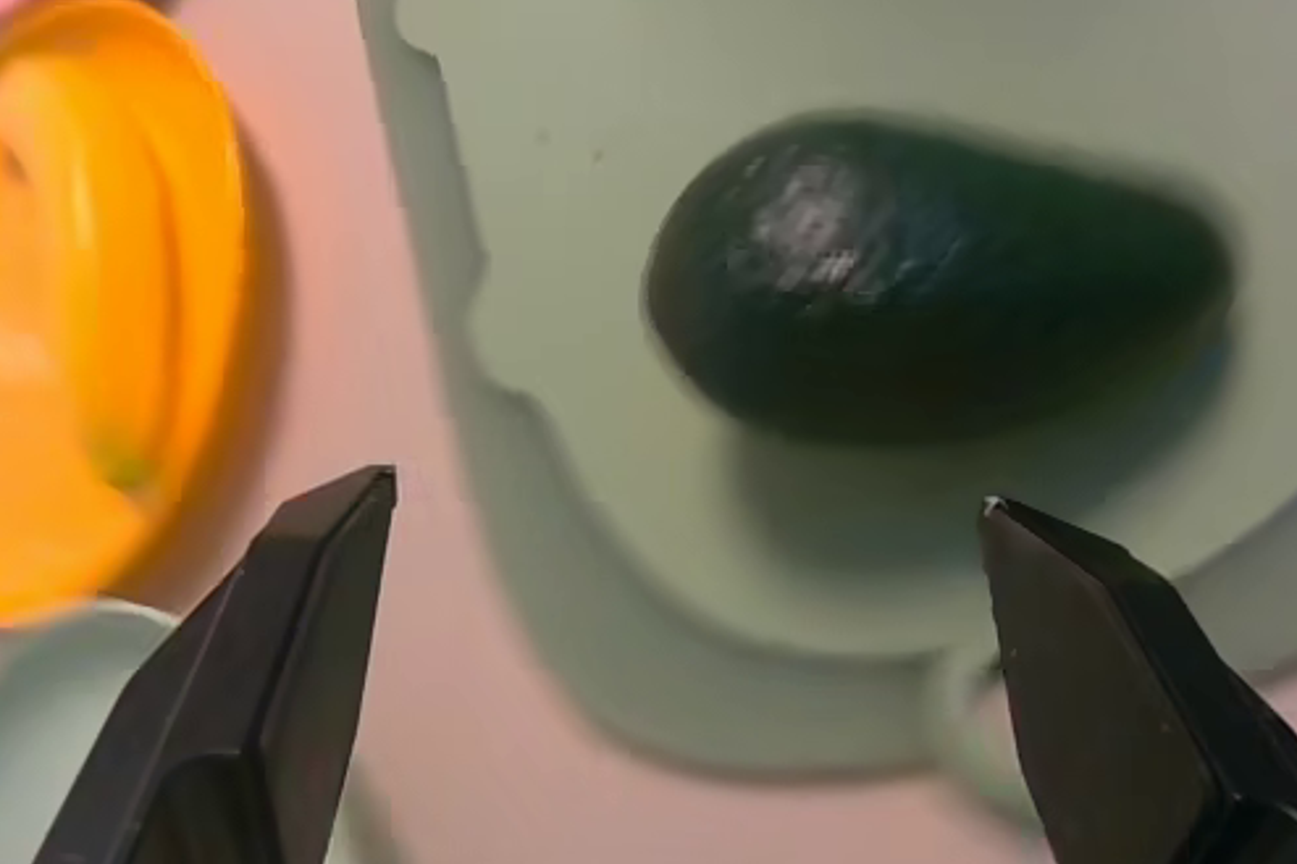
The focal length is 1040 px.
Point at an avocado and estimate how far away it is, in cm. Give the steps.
Pixel: (867, 277)
Endpoints: (905, 439), (970, 137)
Span in the image = sqrt((970 - 905)^2 + (439 - 137)^2) = 309 px
Real span ≈ 4.3 cm
Distance = focal length * real span / span in the image = 1040 * 4.3 / 309 = 14.5 cm
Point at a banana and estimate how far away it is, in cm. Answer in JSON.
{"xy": [80, 145], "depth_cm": 29.5}
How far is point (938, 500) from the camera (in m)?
0.176
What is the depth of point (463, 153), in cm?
24.8
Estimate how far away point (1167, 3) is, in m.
0.167
